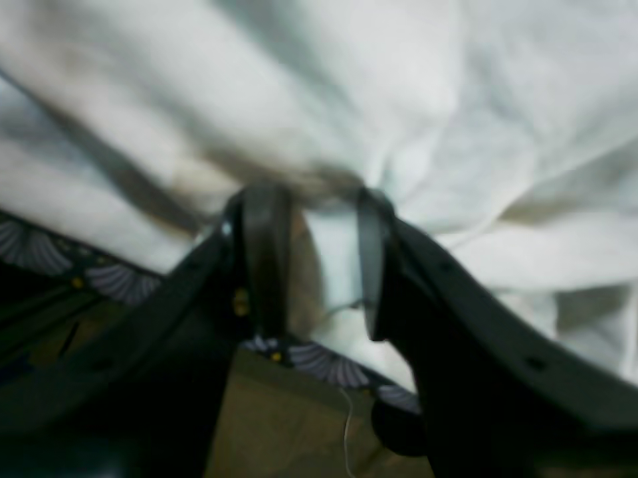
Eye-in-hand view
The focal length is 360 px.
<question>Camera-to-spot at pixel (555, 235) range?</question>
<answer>10.7cm</answer>
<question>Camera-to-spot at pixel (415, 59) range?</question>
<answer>10.3cm</answer>
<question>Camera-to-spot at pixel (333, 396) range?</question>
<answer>99.1cm</answer>
